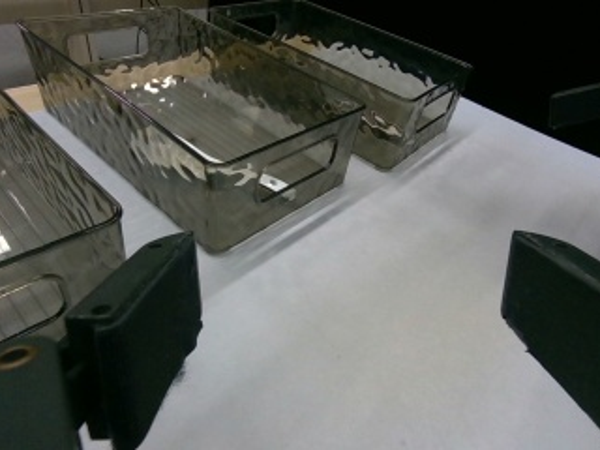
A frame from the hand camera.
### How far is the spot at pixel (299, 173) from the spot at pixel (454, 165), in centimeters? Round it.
17 cm

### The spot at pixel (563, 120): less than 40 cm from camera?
yes

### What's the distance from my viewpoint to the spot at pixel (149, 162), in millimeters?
284 mm

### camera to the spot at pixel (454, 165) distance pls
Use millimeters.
422 mm

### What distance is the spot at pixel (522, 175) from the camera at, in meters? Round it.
0.43 m

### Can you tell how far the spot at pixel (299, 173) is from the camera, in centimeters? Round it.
37 cm

